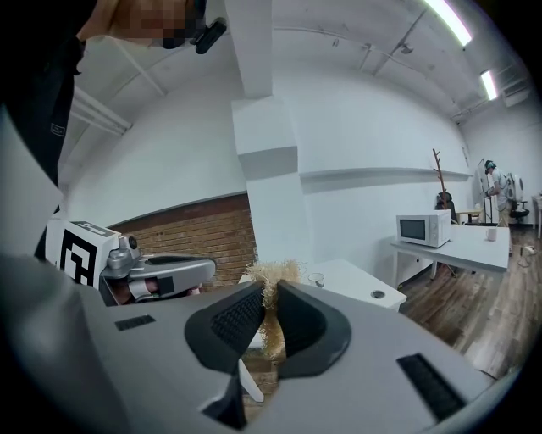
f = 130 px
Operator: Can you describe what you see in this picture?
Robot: A black-fingered gripper holds something tan and bristly in a white-walled room with a brick section, white tables, a microwave and a coat stand in the background.
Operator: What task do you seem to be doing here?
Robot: I seem to be holding or moving a tan, bristly object with the gripper, though its purpose isn't clear.
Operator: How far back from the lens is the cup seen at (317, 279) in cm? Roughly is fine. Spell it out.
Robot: Sixty-six centimetres
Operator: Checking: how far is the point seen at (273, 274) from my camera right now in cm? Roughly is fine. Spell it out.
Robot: Eleven centimetres
